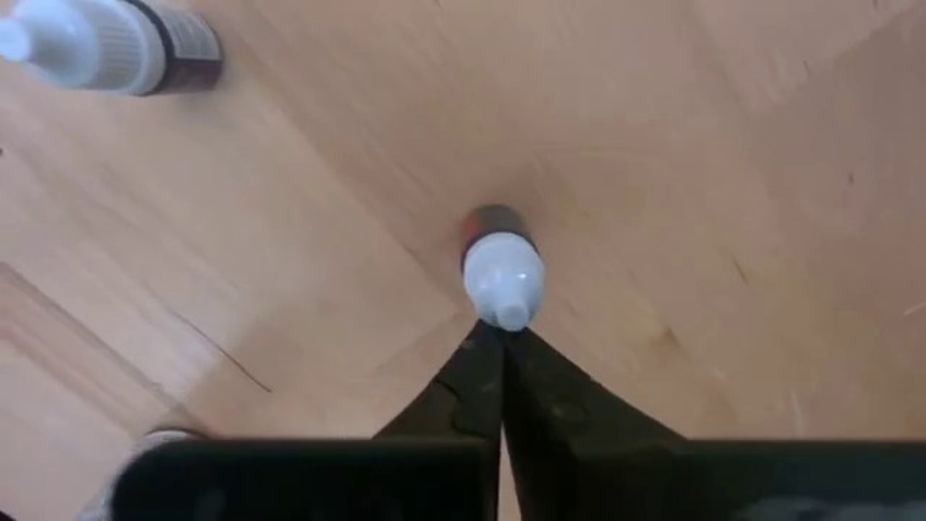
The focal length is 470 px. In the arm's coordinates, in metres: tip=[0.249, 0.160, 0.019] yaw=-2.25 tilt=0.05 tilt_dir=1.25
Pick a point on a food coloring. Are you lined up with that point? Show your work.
Food coloring: pixel (501, 271)
Going straight down, the gripper lands at: (505, 280)
Offset right in the picture ≈ -0.003 m
Offset up in the picture ≈ 0.020 m
Picture right, in the arm's axes = (cos(yaw), sin(yaw)) = (cos(-2.25), sin(-2.25)) = (-0.628, -0.778)
Picture up, in the arm's axes = (-sin(yaw), cos(yaw)) = (0.778, -0.628)
Move = offset right * picture right + offset up * picture up = -0.003 * (-0.628, -0.778) + 0.020 * (0.778, -0.628) = (0.017, -0.010) m
Target = tip + move = (0.249, 0.160) + (0.017, -0.010) = (0.266, 0.150) m
Length of the move = sqrt(0.017^2 + (-0.010)^2) = 0.01972 m
Lined up (within 0.02 m)? 0.01972 < 0.02, so yes
